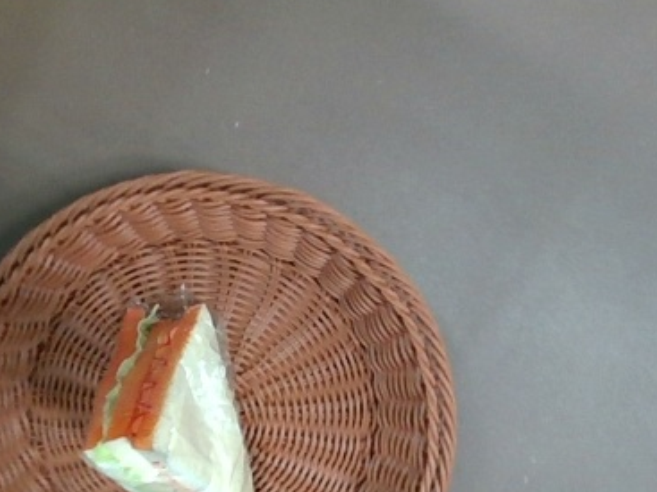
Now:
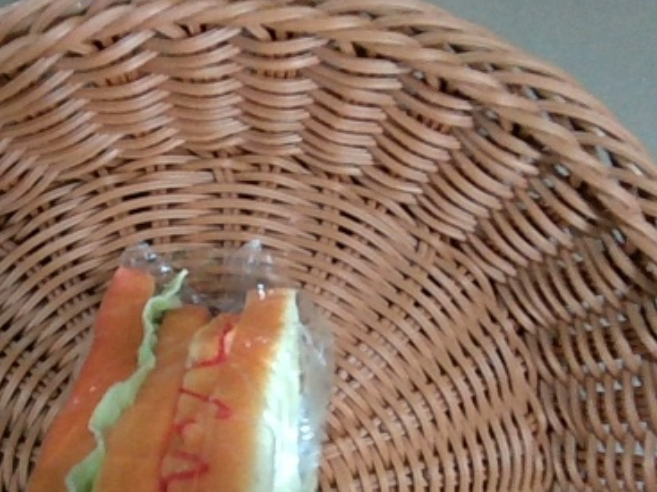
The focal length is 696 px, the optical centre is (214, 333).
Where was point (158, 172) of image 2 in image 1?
[139, 258]
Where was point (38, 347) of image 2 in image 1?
[99, 351]
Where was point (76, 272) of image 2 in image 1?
[109, 312]
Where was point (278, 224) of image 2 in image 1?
[199, 271]
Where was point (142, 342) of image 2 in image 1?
[137, 340]
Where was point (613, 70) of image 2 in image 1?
[360, 157]
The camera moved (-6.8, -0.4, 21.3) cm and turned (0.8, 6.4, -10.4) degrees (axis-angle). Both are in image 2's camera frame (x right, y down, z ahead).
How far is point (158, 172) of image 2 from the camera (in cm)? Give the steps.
Match in image 1: (139, 258)
Lens distortion: small
With the camera's turn undone = (139, 258) rotated by (-0.8, -6.4, 10.4) degrees = (74, 247)
Shift in x = 74 - 158 = -84 px
Pixels from centre = 74 - 214 = -140 px
Depth = (focal length * move right - pixels from centre * move ahead) / shift = (696 * (-6.8) - (-140) * 21.3) / (-84) = (-4732.8 - (-2982)) / (-84) = -1750.8 / (-84) = 20.8 cm
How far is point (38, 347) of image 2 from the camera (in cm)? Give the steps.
Match in image 1: (99, 351)
Lens distortion: small
With the camera's turn undone = (99, 351) rotated by (-0.8, -6.4, 10.4) degrees = (15, 333)
Shift in x = 15 - 38 = -23 px
Pixels from centre = 15 - 214 = -199 px
Depth = (focal length * move right - pixels from centre * move ahead) / shift = (696 * (-6.8) - (-199) * 21.3) / (-23) = (-4732.8 - (-4238.7)) / (-23) = -494.1 / (-23) = 21.5 cm
